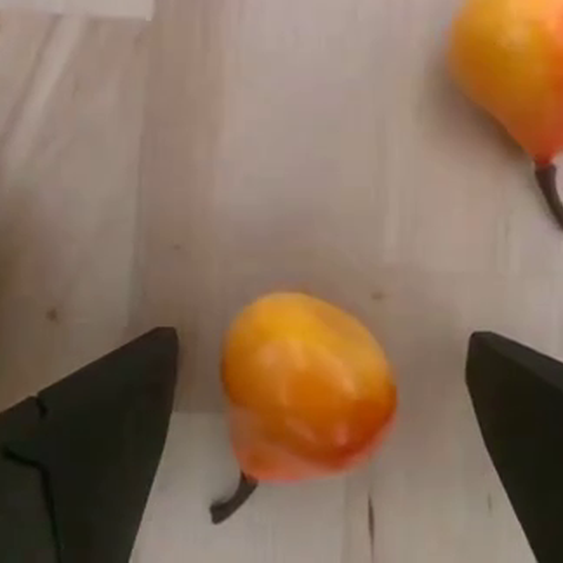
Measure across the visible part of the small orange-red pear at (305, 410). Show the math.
Real size ≈ 2.7 cm
Edge pixels: (228, 405), (394, 416)
Apparent size = √((394 - 228)² + (416 - 405)²) = 166 px
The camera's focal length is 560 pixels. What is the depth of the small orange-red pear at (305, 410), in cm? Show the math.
Depth = focal length · real size / apparent size = 560 · 2.7 / 166 = 9.1 cm
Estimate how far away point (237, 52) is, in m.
0.12
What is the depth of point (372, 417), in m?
0.09
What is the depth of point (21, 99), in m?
0.11
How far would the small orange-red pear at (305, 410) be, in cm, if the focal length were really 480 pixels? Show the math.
Depth = focal length · real size / apparent size = 480 · 2.7 / 166 = 7.8 cm
